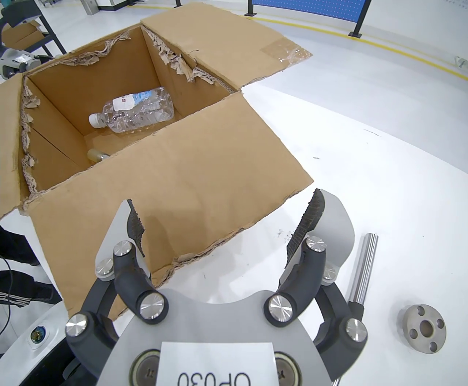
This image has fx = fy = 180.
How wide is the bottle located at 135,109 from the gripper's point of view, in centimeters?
I'd say 7.3 cm.

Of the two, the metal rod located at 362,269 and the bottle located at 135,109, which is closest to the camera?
Pretty sure it's the metal rod.

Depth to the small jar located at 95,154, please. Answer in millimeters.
Roughly 364 mm.

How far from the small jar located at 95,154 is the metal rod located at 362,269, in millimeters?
Straight line: 511 mm.

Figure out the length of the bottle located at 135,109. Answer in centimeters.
around 18.0 cm

